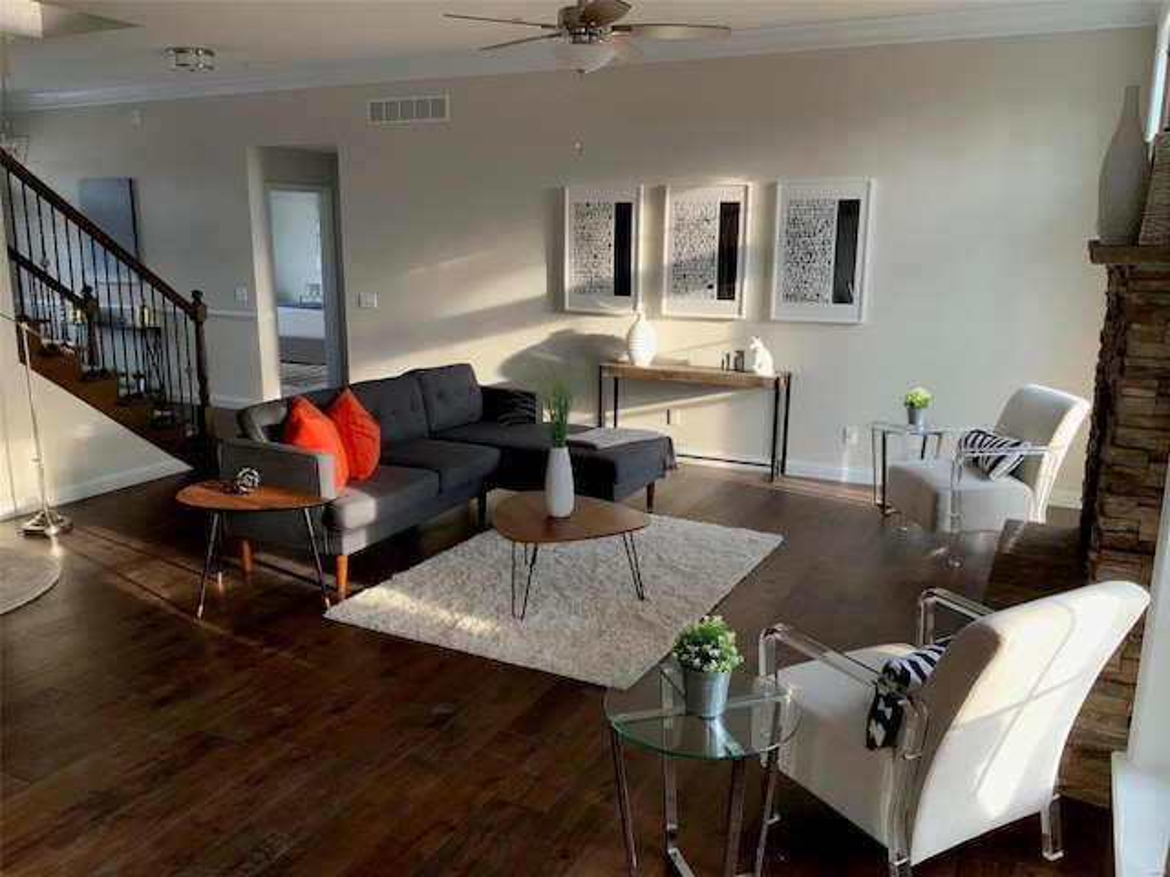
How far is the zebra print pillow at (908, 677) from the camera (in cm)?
221.7
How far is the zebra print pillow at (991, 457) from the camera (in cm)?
463.3
